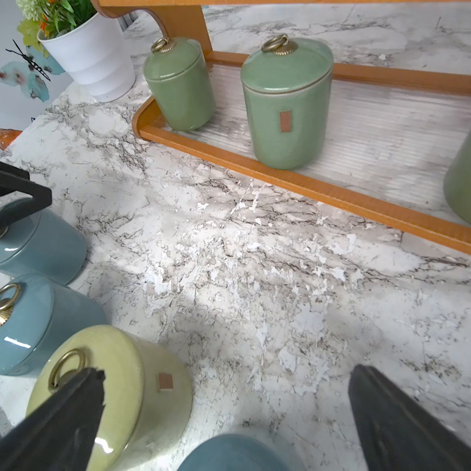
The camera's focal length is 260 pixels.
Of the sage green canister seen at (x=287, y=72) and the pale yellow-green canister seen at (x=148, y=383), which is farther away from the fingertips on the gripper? sage green canister
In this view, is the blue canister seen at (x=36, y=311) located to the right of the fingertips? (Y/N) N
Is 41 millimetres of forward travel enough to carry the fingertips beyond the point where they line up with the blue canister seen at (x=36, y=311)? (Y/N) N
